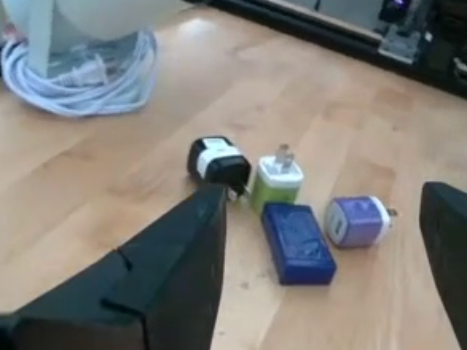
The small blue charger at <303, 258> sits 32.0 centimeters from the camera.
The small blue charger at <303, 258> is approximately 3.6 centimeters in width.
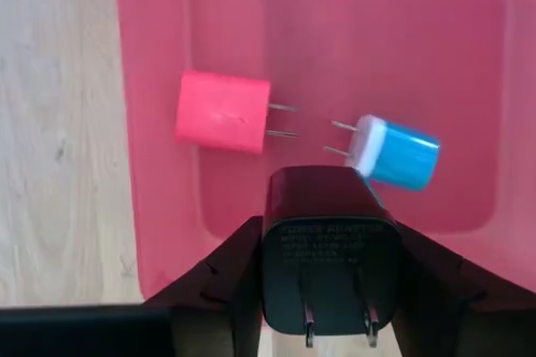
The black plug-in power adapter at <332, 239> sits 7.8 centimeters from the camera.
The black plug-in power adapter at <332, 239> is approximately 3.2 centimeters in width.
